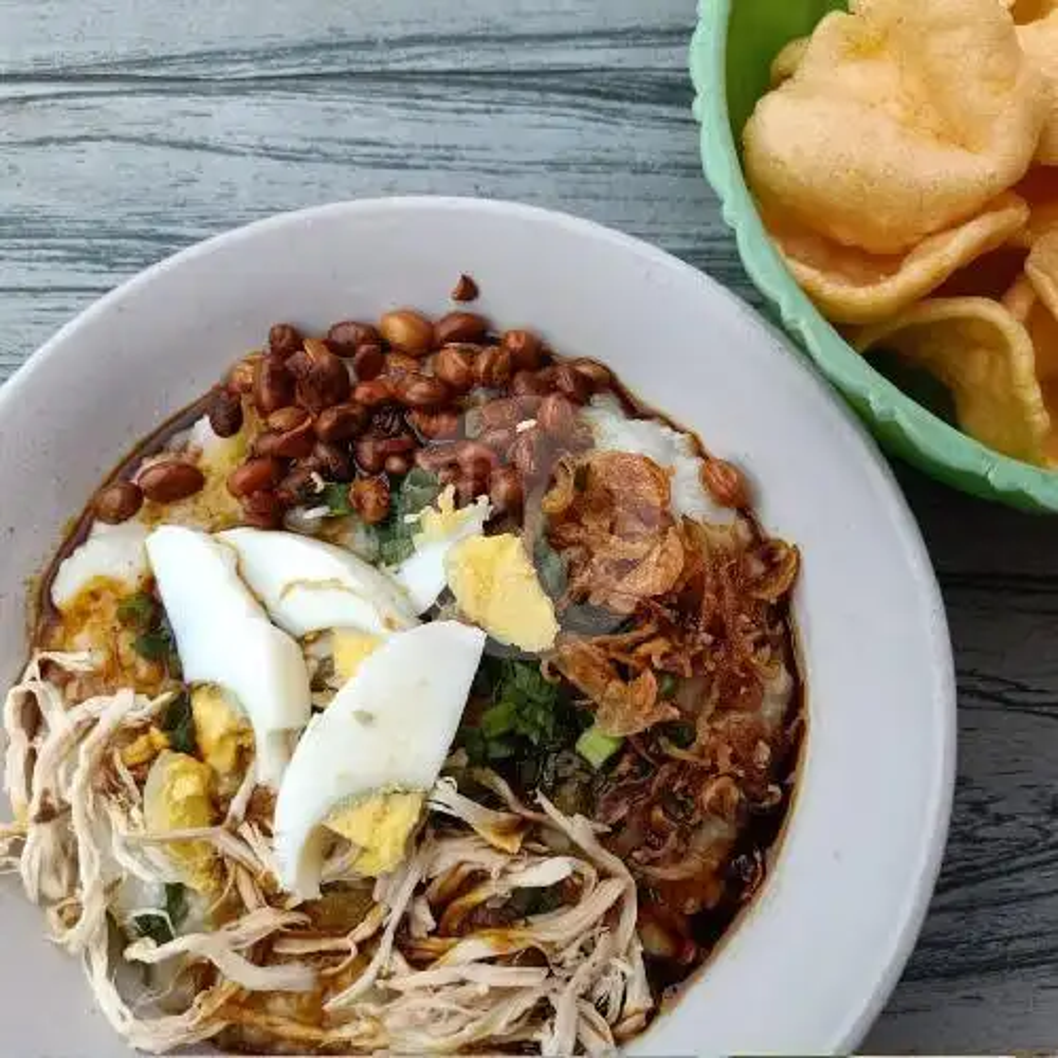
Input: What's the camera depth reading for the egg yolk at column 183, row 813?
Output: 15.4 inches from the camera.
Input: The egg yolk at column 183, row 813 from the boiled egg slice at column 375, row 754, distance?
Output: The distance is about 1.4 inches.
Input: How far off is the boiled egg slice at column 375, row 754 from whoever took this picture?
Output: Around 15.2 inches.
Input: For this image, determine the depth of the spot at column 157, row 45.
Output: 17.5 inches from the camera.
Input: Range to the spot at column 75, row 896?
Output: Its depth is about 15.8 inches.
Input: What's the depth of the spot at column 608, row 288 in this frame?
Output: About 15.8 inches.
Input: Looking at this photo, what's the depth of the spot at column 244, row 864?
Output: 15.5 inches.
